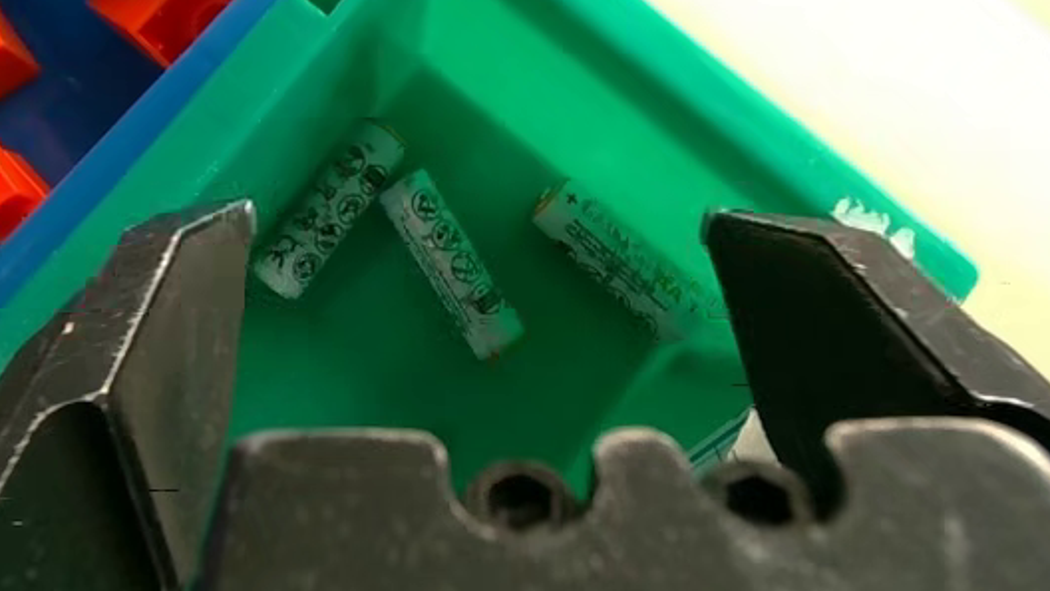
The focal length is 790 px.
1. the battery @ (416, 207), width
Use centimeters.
I'd say 1.2 cm.
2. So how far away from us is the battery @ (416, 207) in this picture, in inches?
Somewhere near 7.1 in.
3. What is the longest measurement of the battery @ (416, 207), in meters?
My estimate is 0.045 m.
